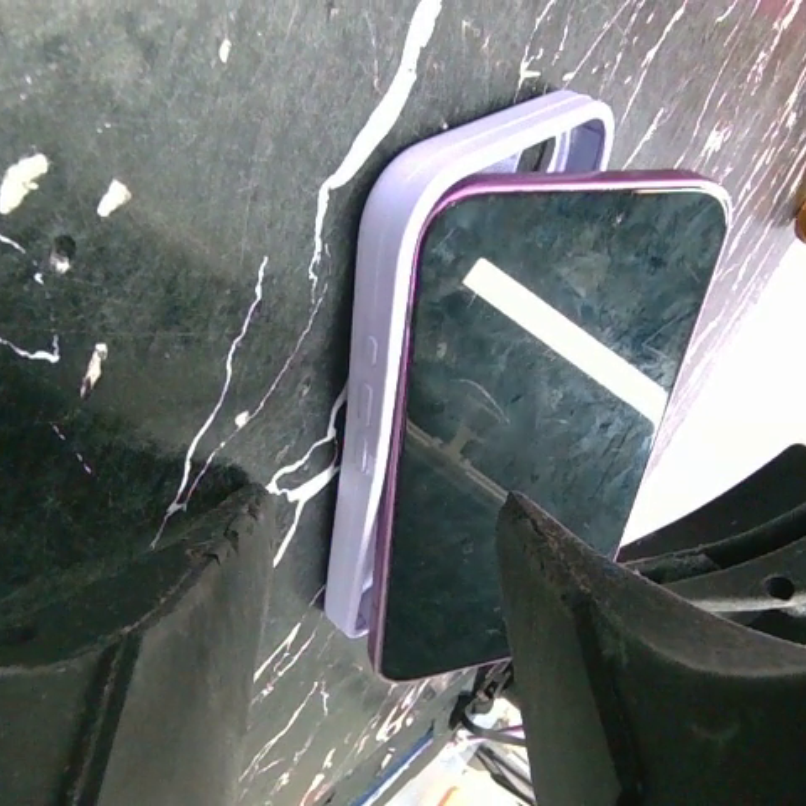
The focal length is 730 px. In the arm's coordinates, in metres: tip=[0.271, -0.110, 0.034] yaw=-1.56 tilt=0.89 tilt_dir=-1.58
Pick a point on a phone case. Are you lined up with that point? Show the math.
Phone case: at (561, 118)
Going straight down, the gripper lands at: (310, 445)
Gap right in the image ≈ 0.069 m
Gap up in the image ≈ 0.049 m
Image right, in the arm's axes = (cos(yaw), sin(yaw)) = (cos(-1.56), sin(-1.56)) = (0.011, -1.000)
Image up, in the arm's axes = (-sin(yaw), cos(yaw)) = (1.000, 0.011)
Move = gap right × image right + gap up × image up = 0.069 × (0.011, -1.000) + 0.049 × (1.000, 0.011) = (0.050, -0.068) m
Goal = tip + move = (0.271, -0.110) + (0.050, -0.068) = (0.321, -0.178) m
Distance to move = √(0.050² + (-0.068)²) = 0.084 m
Lined up (within 0.02 m)? 0.084 ≥ 0.02, so no
